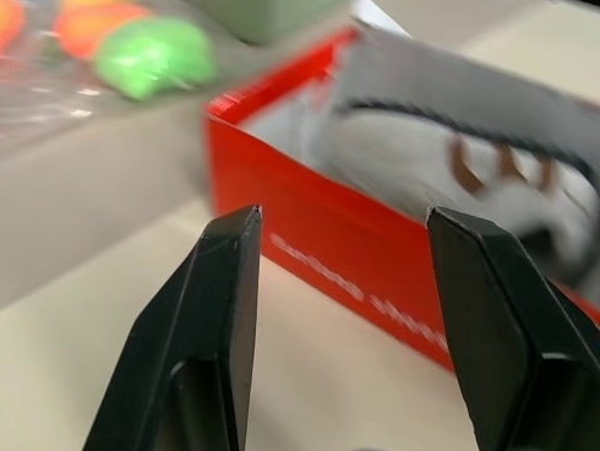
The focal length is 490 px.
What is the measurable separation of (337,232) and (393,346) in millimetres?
65

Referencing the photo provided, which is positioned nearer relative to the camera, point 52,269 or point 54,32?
point 52,269

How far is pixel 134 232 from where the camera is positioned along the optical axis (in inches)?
10.83

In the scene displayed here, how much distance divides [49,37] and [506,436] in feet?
1.38

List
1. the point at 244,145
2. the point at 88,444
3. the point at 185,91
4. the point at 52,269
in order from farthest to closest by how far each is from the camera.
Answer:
the point at 185,91
the point at 52,269
the point at 244,145
the point at 88,444

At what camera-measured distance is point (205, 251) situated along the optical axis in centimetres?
7.5

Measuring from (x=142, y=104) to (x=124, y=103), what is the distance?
0.66 inches

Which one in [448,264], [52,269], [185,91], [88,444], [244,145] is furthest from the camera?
[185,91]

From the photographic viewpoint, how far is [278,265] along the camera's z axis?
10.06 inches

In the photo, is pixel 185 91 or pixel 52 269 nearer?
pixel 52 269

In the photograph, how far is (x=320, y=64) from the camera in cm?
28.6

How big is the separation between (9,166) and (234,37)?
0.23 m

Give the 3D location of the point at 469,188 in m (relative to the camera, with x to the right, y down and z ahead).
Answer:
(0.084, -0.019, 0.236)

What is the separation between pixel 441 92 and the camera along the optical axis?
0.915ft

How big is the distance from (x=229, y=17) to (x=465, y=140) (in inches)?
10.64

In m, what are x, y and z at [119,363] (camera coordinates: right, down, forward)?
(-0.024, 0.018, 0.064)

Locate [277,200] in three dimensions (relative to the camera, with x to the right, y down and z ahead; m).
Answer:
(-0.010, -0.011, 0.215)

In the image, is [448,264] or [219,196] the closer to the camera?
[448,264]

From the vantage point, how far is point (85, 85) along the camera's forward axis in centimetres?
33.9

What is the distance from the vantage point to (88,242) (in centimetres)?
26.9

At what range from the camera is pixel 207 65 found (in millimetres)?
359

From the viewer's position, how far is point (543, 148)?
9.85 inches

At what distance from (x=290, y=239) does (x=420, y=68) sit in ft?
0.45
